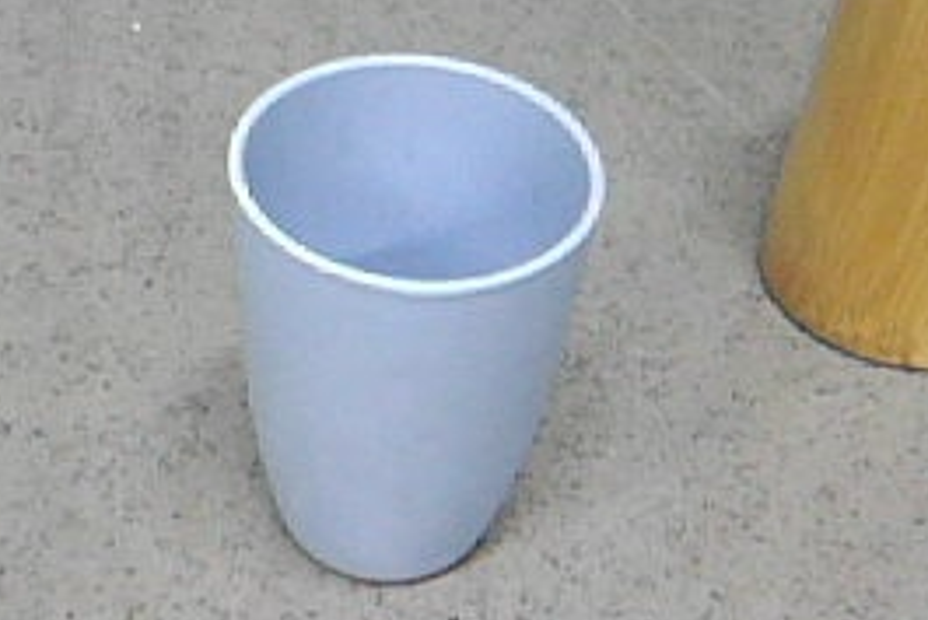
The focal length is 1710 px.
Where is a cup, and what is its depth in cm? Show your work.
Position in the image: (418, 194)
Endpoints: (416, 57), (416, 576)
Apparent size = 576 − 57 = 519 px
Physical size ≈ 11.9 cm
Depth = focal length × physical size / apparent size = 1710 × 11.9 / 519 = 39.2 cm
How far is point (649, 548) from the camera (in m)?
0.435
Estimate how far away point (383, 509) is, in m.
0.391
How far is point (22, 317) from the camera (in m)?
0.476
